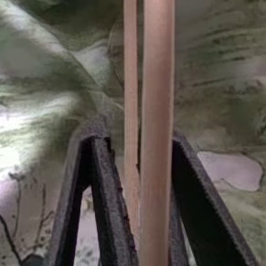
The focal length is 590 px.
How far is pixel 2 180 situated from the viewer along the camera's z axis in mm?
264

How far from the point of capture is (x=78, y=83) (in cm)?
29.1

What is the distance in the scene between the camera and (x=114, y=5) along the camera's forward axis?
316 millimetres

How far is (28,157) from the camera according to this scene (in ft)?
0.889

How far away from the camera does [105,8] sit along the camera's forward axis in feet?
1.028

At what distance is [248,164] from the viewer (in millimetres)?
282

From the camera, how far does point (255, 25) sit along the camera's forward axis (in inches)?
12.44

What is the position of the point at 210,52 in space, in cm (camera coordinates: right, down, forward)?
(3.9, -4.1, 30.8)

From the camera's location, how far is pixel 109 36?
0.310 meters

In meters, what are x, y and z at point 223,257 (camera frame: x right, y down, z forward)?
(0.014, 0.020, 0.095)

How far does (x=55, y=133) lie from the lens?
0.919ft
